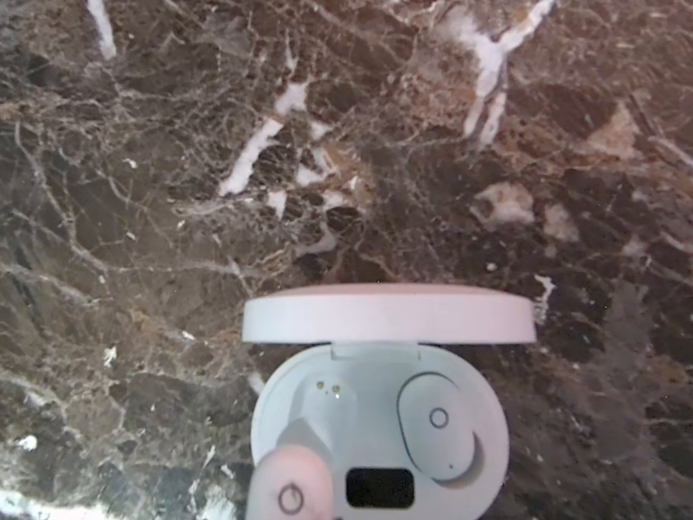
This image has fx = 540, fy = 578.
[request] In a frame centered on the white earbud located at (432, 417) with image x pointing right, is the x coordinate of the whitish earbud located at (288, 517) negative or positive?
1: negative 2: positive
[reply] 1
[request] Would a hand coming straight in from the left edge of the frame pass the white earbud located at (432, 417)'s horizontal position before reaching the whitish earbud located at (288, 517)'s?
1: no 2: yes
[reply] 1
